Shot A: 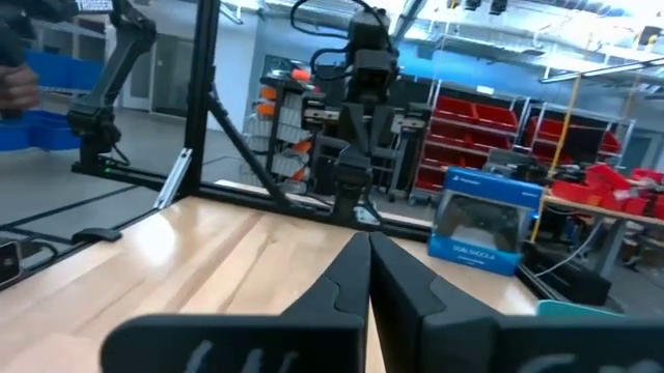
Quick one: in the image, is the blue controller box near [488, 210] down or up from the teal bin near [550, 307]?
up
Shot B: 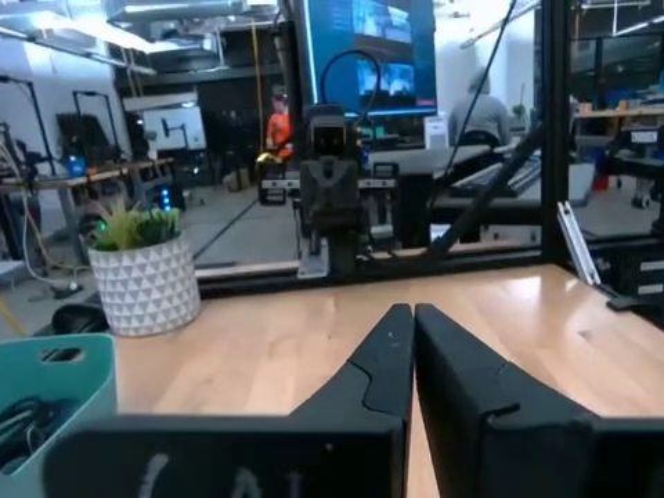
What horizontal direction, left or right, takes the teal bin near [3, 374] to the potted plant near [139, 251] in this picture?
right
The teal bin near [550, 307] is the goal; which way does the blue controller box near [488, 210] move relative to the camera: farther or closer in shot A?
closer
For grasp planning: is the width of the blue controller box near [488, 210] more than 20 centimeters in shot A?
No
